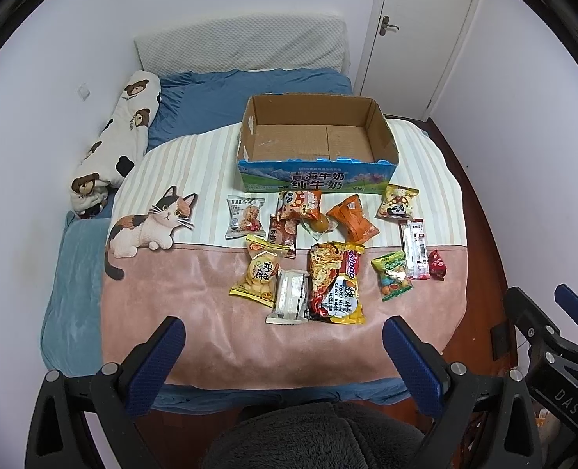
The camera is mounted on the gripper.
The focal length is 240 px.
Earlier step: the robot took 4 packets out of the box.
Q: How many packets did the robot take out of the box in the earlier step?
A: 4 packets
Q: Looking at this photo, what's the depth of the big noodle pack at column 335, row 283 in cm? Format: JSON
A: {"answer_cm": 40}
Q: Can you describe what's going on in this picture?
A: A robot's dark arms reach in from the sides of a bed where an open, empty cardboard box sits behind a scattering of colorful snack packets, with a cat-shaped decoration off to the left.
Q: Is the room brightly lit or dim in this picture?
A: The room is brightly lit.
